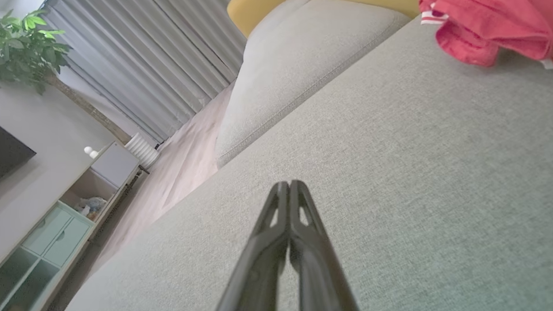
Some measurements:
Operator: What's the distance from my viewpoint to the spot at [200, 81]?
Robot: It's roughly 3.71 m from the lens.
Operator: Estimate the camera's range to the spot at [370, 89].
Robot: Somewhere near 0.31 m.
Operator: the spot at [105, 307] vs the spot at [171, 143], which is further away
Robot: The spot at [171, 143] sits farther back.
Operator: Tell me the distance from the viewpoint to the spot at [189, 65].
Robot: 3.61 m or so.
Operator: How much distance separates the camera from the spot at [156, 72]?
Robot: The camera is 3.64 m from the spot at [156, 72].
